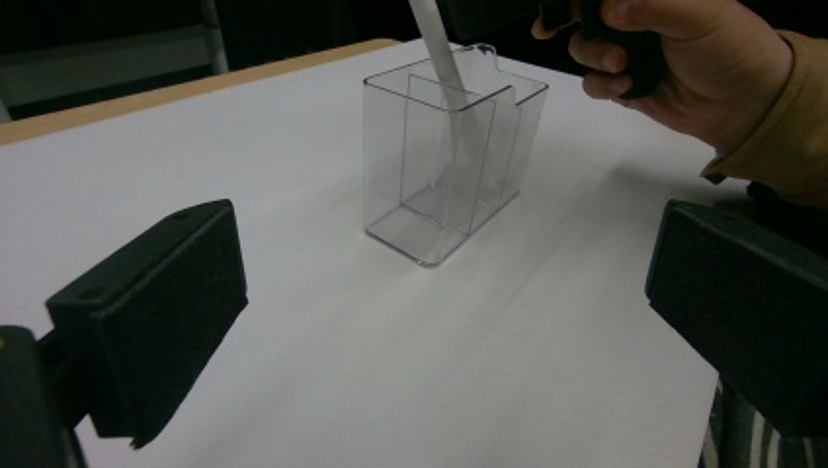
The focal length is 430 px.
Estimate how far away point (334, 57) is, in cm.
66.5
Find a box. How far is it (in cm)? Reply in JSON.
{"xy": [444, 166], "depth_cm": 22.4}
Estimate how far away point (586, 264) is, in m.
0.279
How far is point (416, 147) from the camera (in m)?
0.227
